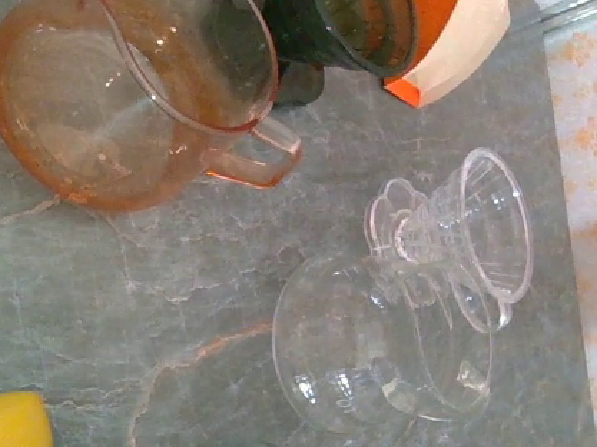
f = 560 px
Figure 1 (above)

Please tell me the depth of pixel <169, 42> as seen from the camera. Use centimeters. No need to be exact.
28 centimetres
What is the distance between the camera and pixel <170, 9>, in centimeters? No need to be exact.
25 centimetres
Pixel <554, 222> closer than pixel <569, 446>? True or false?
false
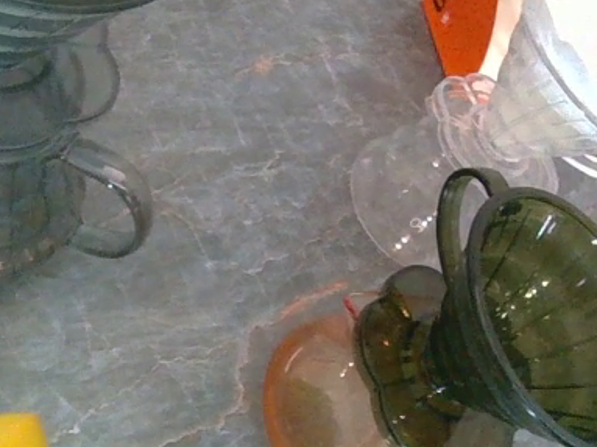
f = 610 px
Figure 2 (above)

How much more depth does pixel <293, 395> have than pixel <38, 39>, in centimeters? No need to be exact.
14 centimetres
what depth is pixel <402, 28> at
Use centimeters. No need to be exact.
55 centimetres
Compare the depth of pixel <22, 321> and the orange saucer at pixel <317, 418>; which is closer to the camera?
pixel <22, 321>
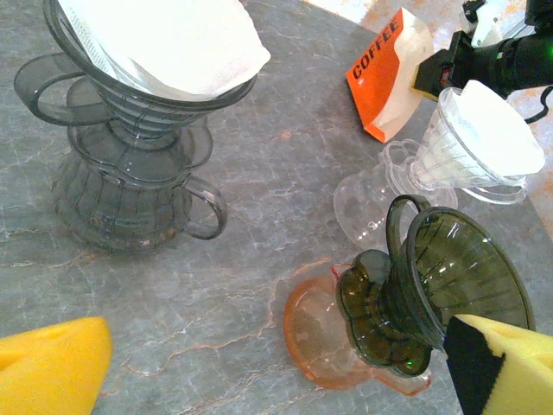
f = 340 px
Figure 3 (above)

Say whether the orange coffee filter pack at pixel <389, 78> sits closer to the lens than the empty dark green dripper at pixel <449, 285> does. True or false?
false
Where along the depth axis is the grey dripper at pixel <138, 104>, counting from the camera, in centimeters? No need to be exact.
16 centimetres
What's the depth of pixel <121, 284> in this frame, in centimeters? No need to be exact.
27 centimetres
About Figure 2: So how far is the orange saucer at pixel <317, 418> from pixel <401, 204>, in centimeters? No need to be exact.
16 centimetres
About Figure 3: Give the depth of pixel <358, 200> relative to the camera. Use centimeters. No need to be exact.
42 centimetres
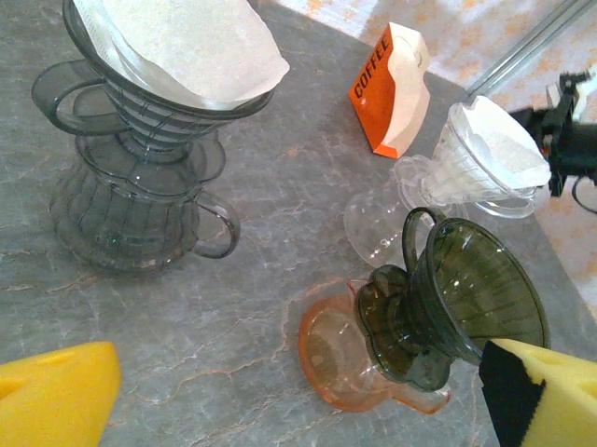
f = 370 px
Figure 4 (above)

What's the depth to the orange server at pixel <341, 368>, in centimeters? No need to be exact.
33 centimetres
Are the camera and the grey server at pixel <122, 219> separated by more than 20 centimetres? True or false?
true
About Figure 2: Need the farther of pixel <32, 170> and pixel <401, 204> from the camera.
pixel <401, 204>
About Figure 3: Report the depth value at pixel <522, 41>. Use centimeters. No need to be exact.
37 centimetres
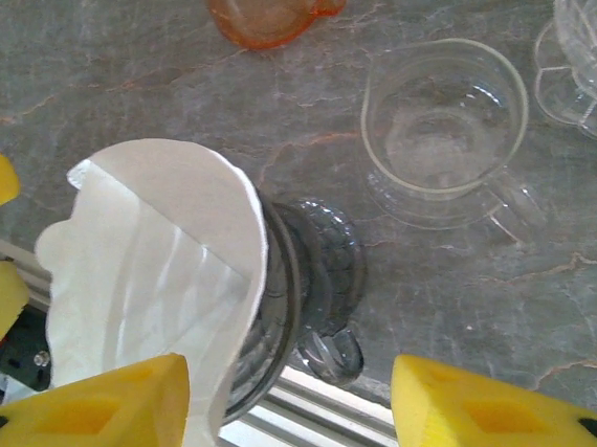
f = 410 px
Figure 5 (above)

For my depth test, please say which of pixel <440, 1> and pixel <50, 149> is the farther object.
pixel <50, 149>
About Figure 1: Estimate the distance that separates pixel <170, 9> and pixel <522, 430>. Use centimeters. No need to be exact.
48 centimetres
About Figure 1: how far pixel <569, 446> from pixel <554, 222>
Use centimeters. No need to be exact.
26 centimetres
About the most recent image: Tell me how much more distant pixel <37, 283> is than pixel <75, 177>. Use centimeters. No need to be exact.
25 centimetres
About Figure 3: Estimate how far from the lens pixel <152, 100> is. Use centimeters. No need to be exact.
16 centimetres
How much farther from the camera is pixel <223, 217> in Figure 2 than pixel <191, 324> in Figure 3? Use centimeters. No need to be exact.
8 centimetres
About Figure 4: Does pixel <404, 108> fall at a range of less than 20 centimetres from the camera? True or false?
false
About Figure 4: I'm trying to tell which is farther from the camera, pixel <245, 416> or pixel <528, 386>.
pixel <245, 416>
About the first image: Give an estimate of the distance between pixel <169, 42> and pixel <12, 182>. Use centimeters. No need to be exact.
10 centimetres
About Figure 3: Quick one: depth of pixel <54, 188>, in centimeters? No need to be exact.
26 centimetres
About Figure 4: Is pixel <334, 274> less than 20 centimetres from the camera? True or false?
false
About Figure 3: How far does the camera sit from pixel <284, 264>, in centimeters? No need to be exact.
35 centimetres
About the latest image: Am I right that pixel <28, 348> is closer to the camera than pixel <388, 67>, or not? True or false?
false
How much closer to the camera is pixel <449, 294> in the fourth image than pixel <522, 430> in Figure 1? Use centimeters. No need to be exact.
25 centimetres
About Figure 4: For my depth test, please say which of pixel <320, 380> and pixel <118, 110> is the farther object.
pixel <320, 380>
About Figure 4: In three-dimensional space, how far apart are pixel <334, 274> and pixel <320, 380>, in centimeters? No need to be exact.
11 centimetres
